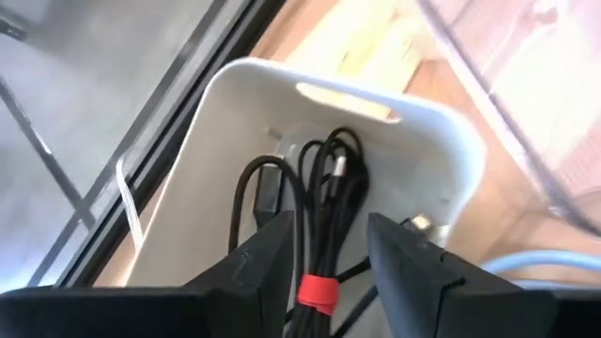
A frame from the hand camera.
The spot at pixel <161, 241> from the spot at pixel <323, 221>, distance in meters? Roughly is fine.

approx 0.09 m

Kindly provide the distance between the spot at pixel <503, 63> and the spot at pixel <198, 29>. Use meters. Roughly is fine.

approx 1.61 m

please estimate depth for the spot at pixel <198, 29>
Use meters. Roughly is fine.

1.51 m or so.

Check which of the spot at pixel <78, 162> and the spot at pixel <425, 52> is farther from the camera.

The spot at pixel <78, 162> sits farther back.

